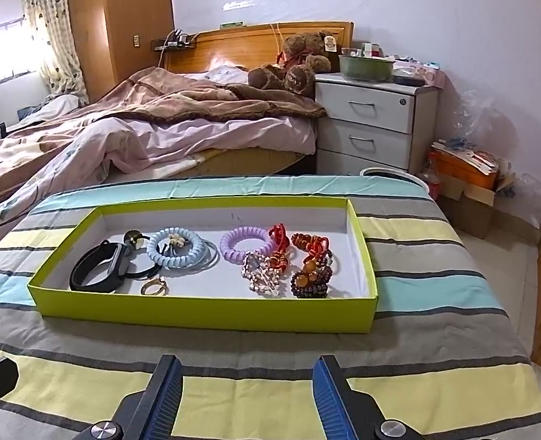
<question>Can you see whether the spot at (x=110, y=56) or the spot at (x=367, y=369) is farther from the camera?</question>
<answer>the spot at (x=110, y=56)</answer>
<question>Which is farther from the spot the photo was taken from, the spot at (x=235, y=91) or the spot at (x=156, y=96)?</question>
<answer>the spot at (x=156, y=96)</answer>
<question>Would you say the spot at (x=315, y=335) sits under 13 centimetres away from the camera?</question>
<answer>no</answer>
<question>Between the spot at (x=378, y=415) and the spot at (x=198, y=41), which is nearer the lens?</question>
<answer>the spot at (x=378, y=415)</answer>
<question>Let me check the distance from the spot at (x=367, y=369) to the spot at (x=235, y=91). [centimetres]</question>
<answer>136 centimetres</answer>
